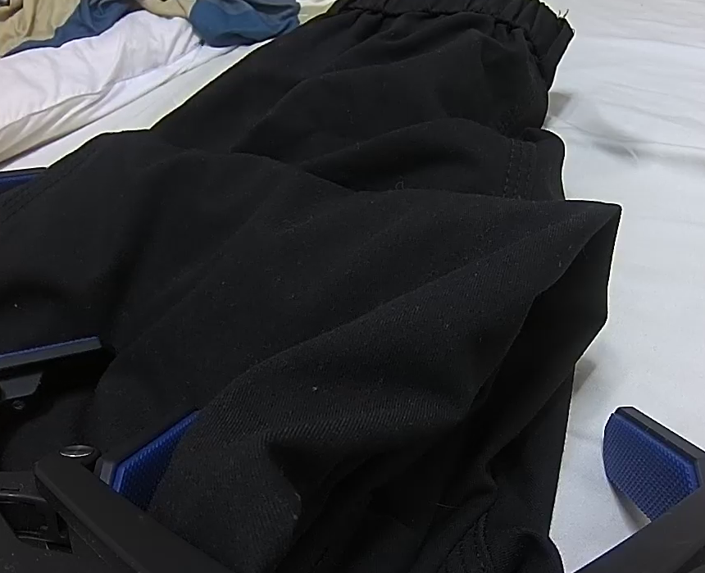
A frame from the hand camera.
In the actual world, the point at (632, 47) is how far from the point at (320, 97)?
349 millimeters.
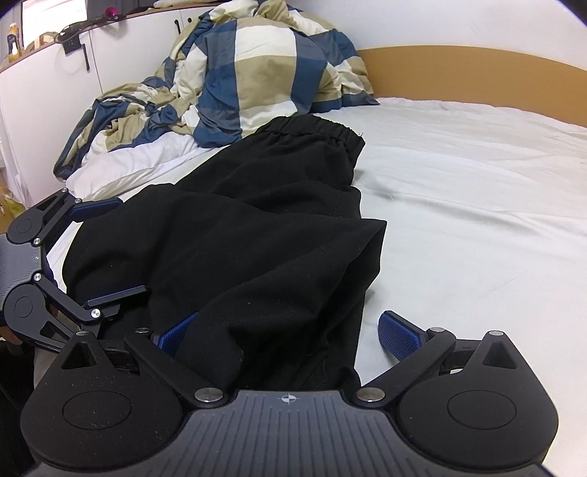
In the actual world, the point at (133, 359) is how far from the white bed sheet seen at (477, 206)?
336 millimeters.
